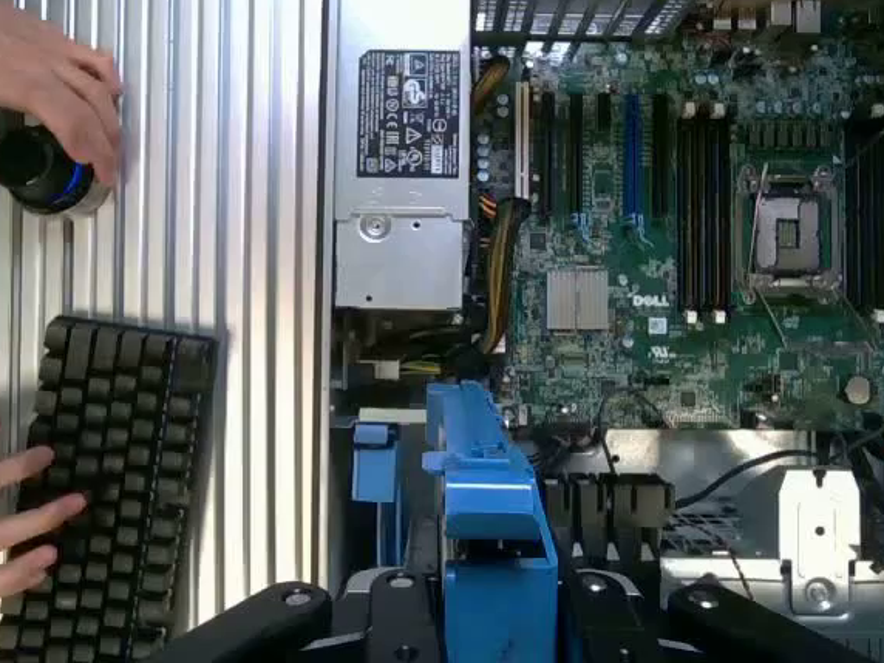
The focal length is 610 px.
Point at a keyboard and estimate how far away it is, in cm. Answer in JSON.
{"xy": [102, 478], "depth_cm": 42.7}
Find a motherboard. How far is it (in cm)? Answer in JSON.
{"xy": [680, 231], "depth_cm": 43.6}
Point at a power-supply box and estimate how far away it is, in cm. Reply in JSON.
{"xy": [404, 152], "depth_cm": 29.7}
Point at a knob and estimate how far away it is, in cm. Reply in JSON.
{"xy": [39, 169], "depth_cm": 41.8}
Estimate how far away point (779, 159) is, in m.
0.438
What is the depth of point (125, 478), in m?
0.425
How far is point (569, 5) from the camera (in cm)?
39.6
